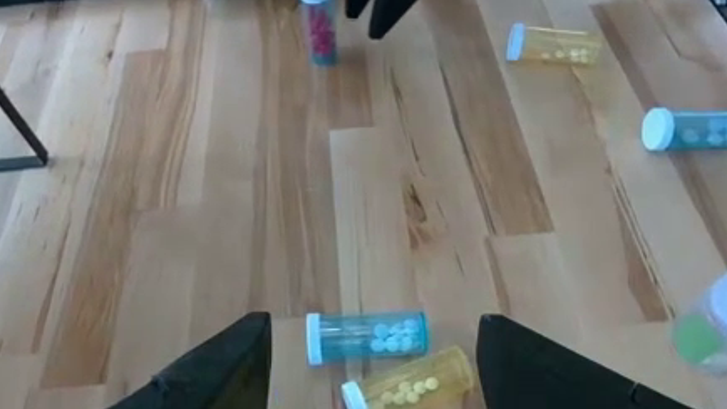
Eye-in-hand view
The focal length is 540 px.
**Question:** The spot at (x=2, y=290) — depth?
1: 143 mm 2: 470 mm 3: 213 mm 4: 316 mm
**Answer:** 4

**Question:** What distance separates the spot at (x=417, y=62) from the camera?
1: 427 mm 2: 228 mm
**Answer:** 1

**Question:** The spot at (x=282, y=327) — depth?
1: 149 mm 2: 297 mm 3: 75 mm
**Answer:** 2

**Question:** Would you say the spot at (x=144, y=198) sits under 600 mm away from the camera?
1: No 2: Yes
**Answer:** 2

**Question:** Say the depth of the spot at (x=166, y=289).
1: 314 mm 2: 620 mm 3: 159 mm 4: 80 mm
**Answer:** 1

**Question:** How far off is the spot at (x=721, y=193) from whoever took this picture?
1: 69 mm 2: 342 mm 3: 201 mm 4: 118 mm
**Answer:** 2

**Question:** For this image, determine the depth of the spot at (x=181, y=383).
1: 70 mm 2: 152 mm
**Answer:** 1

